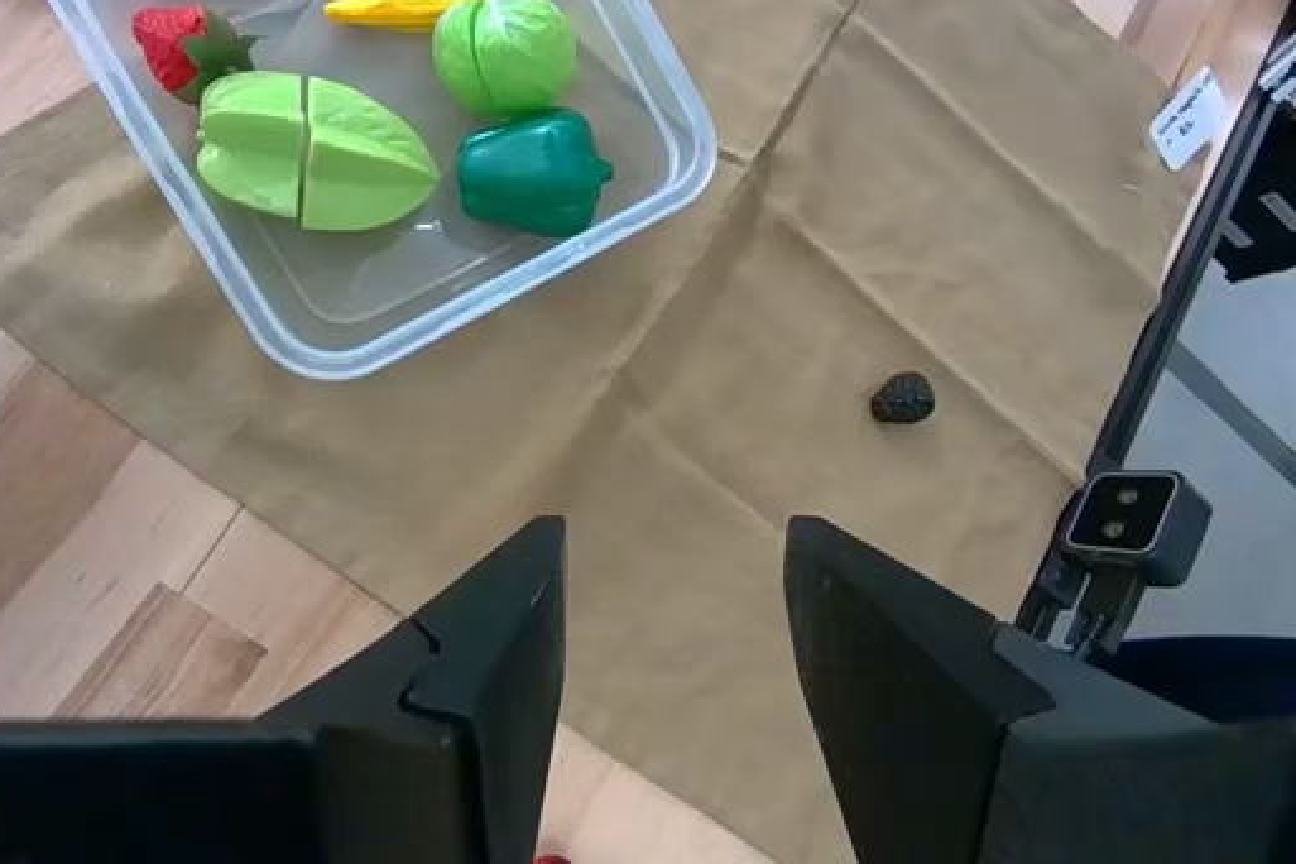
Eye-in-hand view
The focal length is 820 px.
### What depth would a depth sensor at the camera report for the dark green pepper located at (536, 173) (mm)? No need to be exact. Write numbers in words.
Two hundred ninety-five millimetres.

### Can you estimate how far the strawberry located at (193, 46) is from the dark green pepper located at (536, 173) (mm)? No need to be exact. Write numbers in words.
One hundred nineteen millimetres.

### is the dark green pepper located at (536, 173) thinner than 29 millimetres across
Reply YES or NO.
NO.

